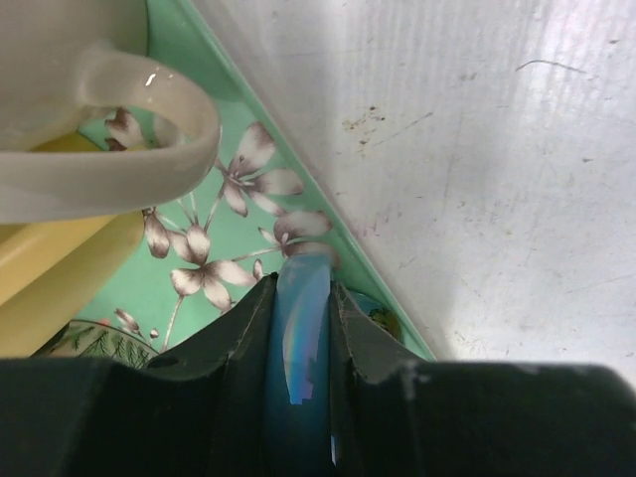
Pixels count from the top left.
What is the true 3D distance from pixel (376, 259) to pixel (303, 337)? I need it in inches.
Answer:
About 3.0 inches apart.
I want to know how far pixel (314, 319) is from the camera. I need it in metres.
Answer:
Roughly 0.121 metres from the viewpoint.
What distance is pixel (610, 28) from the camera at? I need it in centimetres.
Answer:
It's about 11.4 centimetres away.
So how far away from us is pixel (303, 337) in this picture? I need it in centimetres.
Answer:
It's about 11.5 centimetres away.
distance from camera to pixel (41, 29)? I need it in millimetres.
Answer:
Pixel (41, 29) sits about 94 millimetres away.
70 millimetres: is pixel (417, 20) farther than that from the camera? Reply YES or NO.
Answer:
YES
